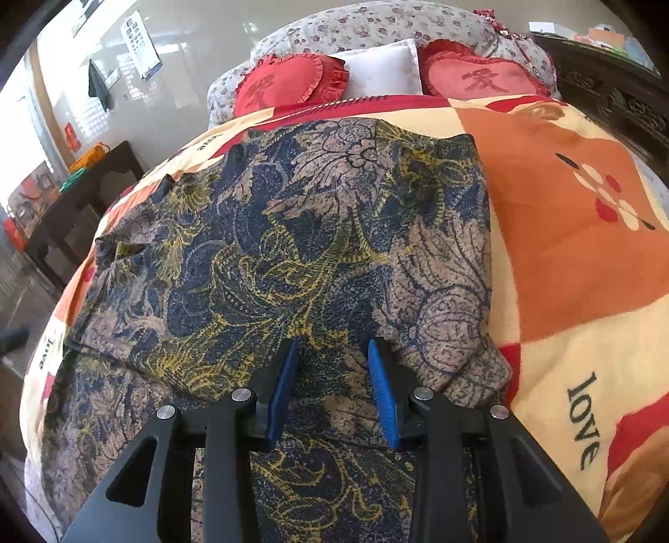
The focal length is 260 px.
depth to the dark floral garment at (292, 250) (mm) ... 146
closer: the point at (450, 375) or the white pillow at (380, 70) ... point at (450, 375)
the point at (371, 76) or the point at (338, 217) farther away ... point at (371, 76)
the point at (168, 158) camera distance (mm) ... 444
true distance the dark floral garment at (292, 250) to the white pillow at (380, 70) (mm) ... 675
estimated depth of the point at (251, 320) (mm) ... 134
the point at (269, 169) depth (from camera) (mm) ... 196
